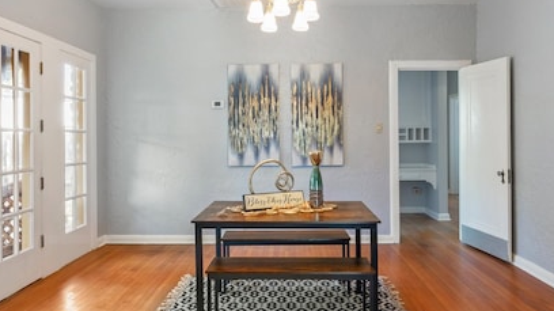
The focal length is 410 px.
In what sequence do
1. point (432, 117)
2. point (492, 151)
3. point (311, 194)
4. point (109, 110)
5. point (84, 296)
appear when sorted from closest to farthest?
1. point (311, 194)
2. point (84, 296)
3. point (492, 151)
4. point (109, 110)
5. point (432, 117)

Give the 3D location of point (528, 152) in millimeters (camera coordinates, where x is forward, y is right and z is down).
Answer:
(3745, 2303, -28)

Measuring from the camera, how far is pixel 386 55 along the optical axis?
15.6ft

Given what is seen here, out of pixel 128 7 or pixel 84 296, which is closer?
pixel 84 296

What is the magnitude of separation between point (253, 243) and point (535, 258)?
2531 mm

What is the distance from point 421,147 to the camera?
6.52 meters

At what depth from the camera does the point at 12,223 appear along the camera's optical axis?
3.38 meters

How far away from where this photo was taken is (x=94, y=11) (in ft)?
15.2

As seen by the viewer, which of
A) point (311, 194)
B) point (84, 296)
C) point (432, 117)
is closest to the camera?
point (311, 194)

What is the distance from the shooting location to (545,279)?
11.5 ft

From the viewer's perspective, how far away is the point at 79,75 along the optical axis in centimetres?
443

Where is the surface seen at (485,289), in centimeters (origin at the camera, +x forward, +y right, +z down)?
(335, 168, 108)

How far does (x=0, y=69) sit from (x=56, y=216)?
145 cm

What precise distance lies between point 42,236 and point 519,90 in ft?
15.0

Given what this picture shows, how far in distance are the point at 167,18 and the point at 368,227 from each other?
3590mm

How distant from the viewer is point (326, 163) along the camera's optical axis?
4.80 meters

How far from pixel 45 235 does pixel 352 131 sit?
3.28m

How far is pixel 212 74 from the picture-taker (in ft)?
15.8

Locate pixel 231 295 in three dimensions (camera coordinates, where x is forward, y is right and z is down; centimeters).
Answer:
(325, -35, 108)

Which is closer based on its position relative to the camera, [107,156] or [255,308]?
[255,308]

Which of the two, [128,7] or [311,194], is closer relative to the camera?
[311,194]

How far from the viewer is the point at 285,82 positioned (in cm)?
479

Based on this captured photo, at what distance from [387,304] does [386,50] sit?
9.55 feet
